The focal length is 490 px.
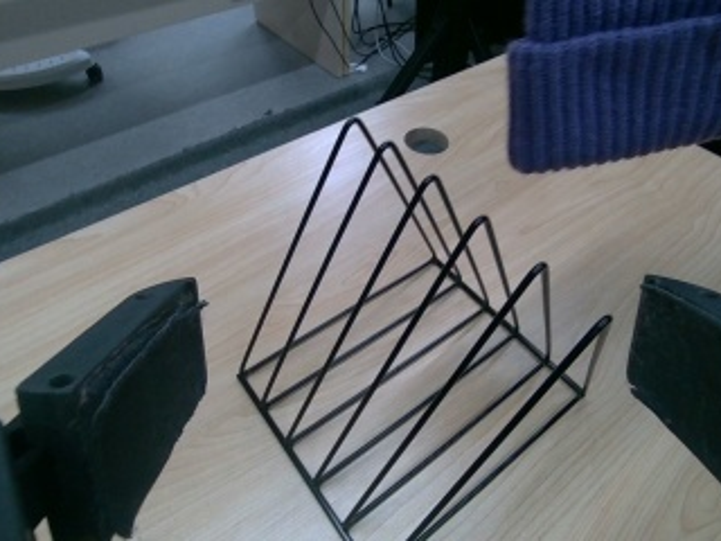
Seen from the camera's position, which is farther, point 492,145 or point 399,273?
point 492,145

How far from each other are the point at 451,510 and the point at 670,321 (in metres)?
0.26

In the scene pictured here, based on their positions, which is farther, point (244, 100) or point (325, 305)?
point (244, 100)

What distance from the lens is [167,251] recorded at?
42.2 centimetres

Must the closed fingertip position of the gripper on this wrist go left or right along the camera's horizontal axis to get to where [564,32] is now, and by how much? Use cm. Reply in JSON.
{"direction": "right", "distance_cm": 7.1}

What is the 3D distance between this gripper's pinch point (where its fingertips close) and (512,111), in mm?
140

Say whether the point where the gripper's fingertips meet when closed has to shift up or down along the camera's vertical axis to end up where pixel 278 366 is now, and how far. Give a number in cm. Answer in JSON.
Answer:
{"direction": "down", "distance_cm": 5.4}

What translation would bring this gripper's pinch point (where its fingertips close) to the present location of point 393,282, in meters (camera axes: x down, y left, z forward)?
(0.003, -0.017, 0.290)

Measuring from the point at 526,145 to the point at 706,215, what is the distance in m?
0.37

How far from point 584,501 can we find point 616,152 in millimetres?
219

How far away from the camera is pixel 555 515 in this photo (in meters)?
0.30

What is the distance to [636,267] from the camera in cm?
43.0

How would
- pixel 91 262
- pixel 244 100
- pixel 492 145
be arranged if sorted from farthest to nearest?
pixel 244 100, pixel 492 145, pixel 91 262

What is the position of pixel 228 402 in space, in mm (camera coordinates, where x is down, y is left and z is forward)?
(91, 91, 337)

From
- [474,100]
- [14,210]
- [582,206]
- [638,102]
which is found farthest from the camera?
[14,210]

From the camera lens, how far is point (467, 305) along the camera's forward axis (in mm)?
396

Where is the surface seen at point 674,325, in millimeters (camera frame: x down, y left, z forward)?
(9, -49, 76)

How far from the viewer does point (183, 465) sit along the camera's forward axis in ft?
1.01

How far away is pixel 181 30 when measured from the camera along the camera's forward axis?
1915mm

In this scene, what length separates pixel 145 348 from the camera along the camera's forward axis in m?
0.07

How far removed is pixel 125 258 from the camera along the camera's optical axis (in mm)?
415

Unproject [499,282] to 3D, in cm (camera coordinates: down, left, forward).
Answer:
(1.0, -11.7, 41.2)

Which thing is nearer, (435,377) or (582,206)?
(435,377)

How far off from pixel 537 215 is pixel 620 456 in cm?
22.9

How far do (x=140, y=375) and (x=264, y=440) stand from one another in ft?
0.90

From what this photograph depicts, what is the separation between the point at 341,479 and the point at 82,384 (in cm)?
27.6

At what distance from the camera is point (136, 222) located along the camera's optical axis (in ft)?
1.45
